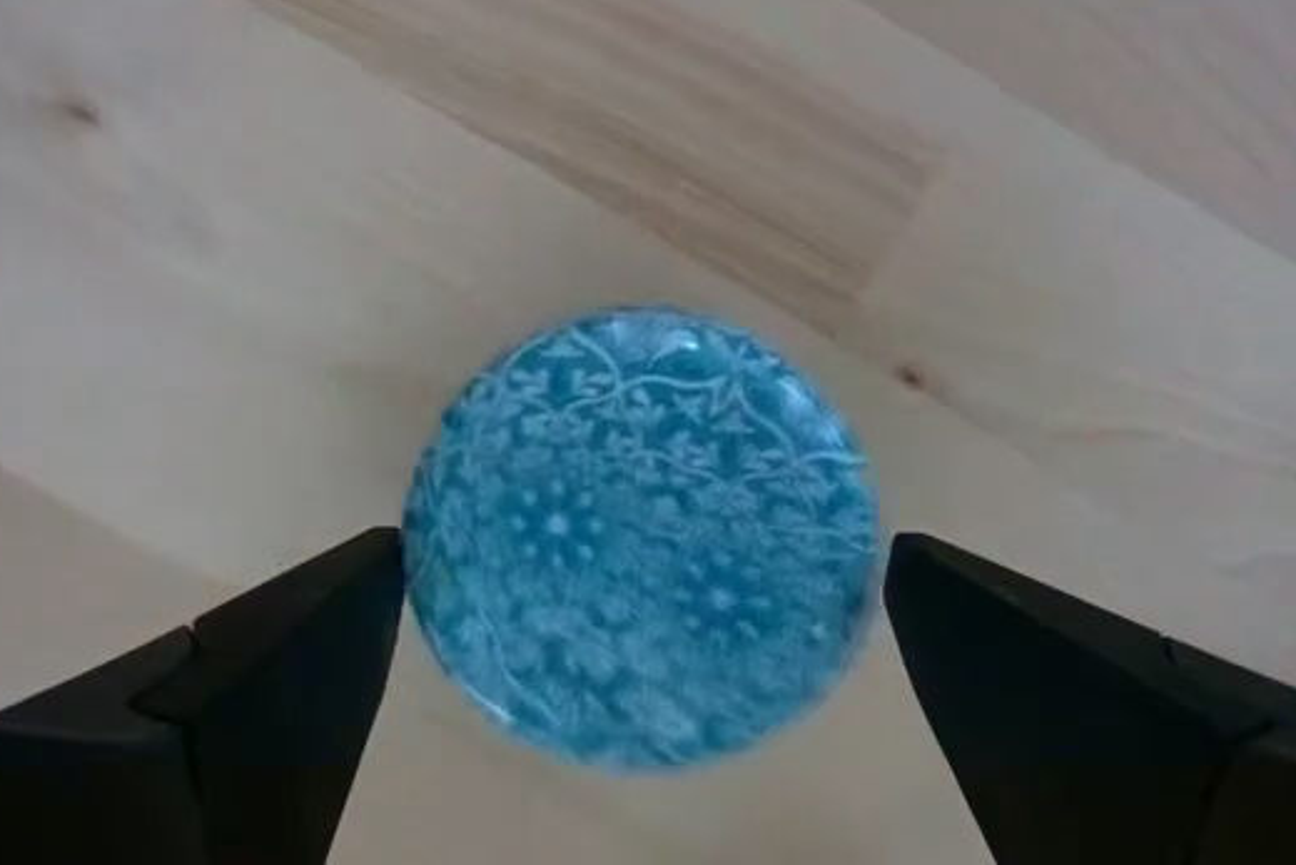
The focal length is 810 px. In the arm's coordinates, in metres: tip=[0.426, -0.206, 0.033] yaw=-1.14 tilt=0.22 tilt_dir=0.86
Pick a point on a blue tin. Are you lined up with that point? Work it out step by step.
Blue tin: at (634, 539)
Spot straight below the gripper: (642, 565)
Gap right in the image ≈ -0.001 m
Gap up in the image ≈ 0.005 m
Image right, in the arm's axes = (cos(yaw), sin(yaw)) = (cos(-1.14), sin(-1.14)) = (0.418, -0.909)
Image up, in the arm's axes = (-sin(yaw), cos(yaw)) = (0.909, 0.418)
Move = gap right × image right + gap up × image up = -0.001 × (0.418, -0.909) + 0.005 × (0.909, 0.418) = (0.004, 0.003) m
Target = tip + move = (0.426, -0.206) + (0.004, 0.003) = (0.430, -0.203) m
Distance to move = √(0.004² + 0.003²) = 0.005 m
Lined up (within 0.02 m)? 0.005 < 0.02, so yes
